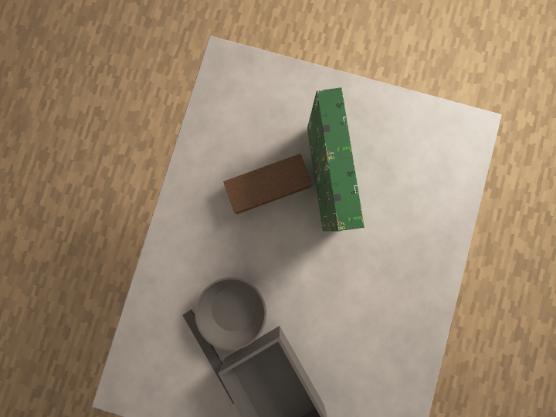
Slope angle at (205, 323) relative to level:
58 degrees
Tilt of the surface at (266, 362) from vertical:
90 degrees
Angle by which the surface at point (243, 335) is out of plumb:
38 degrees
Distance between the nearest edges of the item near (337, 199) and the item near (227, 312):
0.17 metres
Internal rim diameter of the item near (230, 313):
0.13 metres
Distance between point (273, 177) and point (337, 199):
0.17 metres
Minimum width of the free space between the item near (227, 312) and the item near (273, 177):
0.12 metres
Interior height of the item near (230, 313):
0.03 metres
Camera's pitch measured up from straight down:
4 degrees
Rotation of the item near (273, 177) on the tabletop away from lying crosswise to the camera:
20 degrees
